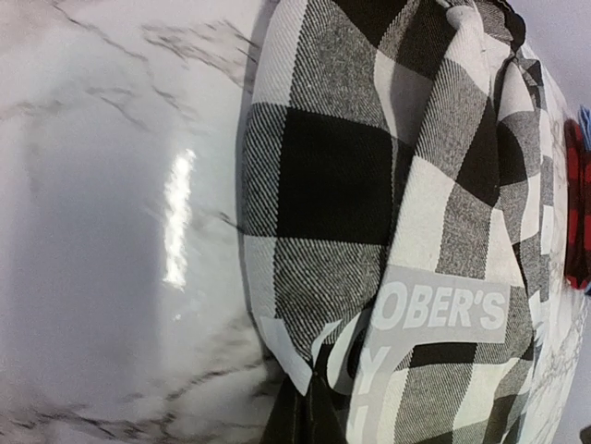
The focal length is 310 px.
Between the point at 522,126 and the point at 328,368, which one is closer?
the point at 328,368

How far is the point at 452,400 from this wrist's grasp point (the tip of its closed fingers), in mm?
63

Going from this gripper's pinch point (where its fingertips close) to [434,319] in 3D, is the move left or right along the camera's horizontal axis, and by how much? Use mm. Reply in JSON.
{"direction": "right", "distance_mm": 45}

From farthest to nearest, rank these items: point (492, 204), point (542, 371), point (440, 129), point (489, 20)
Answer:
point (542, 371)
point (489, 20)
point (492, 204)
point (440, 129)

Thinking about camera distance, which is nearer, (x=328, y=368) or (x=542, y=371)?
(x=328, y=368)

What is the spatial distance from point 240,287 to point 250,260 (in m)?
0.011

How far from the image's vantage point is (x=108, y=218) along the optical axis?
0.069m

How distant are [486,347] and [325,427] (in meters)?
0.085

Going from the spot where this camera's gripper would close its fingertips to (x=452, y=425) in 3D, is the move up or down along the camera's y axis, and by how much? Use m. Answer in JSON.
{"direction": "down", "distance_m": 0.031}

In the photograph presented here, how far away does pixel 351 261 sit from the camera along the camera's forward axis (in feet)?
0.268

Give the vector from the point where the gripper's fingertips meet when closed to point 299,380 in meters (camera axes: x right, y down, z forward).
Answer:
(-0.001, -0.011, -0.014)

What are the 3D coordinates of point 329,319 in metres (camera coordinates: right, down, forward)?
(0.008, 0.024, 0.081)

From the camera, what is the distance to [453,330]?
102 mm

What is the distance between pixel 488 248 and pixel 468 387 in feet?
0.192

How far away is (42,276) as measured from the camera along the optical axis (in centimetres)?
6.0

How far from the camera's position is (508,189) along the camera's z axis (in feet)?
0.424

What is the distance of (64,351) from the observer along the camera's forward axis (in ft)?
0.204

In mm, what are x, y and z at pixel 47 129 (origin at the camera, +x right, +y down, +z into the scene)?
(-66, -26, 60)

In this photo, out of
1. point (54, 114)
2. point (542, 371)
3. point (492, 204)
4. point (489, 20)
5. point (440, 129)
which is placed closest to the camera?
point (54, 114)

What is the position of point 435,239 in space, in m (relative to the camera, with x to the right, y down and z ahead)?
(0.043, 0.003, 0.094)

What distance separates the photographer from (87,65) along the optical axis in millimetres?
63

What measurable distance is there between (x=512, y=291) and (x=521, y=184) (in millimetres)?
57

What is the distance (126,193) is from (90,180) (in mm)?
11

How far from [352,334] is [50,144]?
0.322 ft

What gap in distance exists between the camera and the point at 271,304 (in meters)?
0.078

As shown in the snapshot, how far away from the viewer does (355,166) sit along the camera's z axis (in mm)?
80

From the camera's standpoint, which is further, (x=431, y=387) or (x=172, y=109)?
(x=431, y=387)
